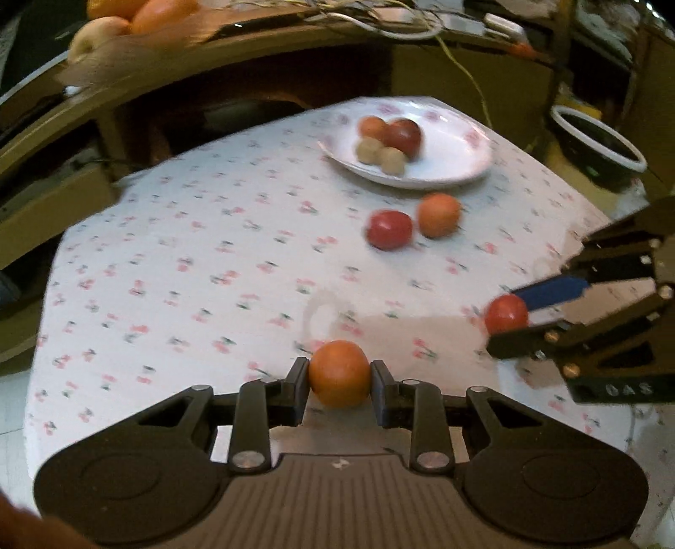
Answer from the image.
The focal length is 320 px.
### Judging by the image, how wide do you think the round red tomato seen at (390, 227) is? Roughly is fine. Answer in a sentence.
It measures about 3 centimetres.

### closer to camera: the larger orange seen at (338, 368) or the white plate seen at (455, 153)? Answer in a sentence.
It's the larger orange.

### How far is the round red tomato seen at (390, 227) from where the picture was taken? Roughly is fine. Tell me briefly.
Looks like 21 centimetres.

